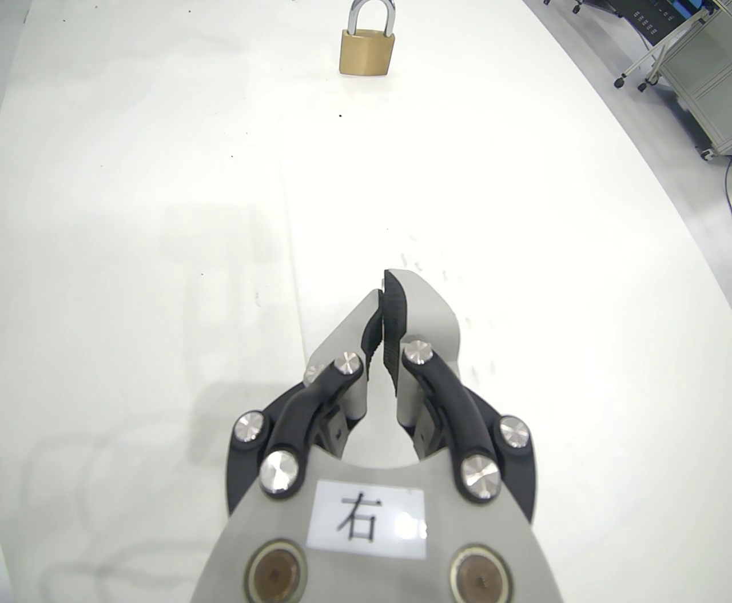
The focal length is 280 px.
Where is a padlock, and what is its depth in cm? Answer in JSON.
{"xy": [367, 51], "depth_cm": 22.8}
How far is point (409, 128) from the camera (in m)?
0.23
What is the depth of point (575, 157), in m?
0.27
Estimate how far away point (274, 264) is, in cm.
17.2
